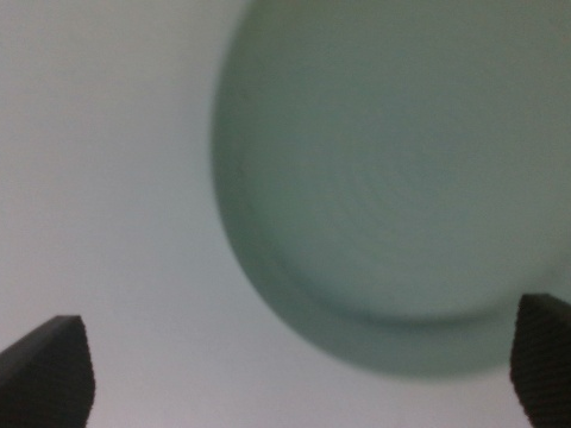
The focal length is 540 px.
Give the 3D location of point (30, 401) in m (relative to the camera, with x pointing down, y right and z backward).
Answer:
(0.030, -0.040, -0.085)

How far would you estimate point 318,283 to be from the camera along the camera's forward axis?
22.9 cm

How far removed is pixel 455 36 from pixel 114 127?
135 mm

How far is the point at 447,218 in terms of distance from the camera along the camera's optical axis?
0.734 feet

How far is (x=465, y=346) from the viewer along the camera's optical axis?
23.9 cm

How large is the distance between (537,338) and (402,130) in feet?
0.435

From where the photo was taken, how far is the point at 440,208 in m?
0.222

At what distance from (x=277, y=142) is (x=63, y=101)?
8.3 centimetres

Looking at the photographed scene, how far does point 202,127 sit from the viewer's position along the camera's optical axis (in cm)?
21.0

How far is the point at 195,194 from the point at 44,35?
8.0 cm

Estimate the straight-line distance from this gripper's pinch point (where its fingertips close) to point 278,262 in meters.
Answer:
0.108

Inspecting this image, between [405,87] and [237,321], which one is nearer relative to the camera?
[405,87]

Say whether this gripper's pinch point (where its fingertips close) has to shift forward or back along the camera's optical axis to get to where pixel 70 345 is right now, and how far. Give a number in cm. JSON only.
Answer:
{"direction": "back", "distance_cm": 1.8}

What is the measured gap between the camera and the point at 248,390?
0.790 feet

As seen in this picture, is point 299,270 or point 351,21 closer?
point 351,21

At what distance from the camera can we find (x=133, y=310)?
228 millimetres

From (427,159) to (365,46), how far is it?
0.167ft

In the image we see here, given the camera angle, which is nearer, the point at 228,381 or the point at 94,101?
the point at 94,101

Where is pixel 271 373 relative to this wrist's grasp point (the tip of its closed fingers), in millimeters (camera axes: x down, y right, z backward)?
(42, -9, -120)

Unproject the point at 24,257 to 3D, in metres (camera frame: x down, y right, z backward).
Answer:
(0.018, -0.106, -0.219)

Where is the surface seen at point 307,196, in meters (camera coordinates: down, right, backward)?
(-0.007, 0.009, -0.219)

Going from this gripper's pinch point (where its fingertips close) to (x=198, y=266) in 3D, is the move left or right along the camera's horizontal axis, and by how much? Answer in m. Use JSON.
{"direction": "left", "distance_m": 0.040}

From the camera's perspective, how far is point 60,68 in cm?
20.2

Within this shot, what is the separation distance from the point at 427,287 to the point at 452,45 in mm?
99

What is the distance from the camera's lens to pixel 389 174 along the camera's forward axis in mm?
218
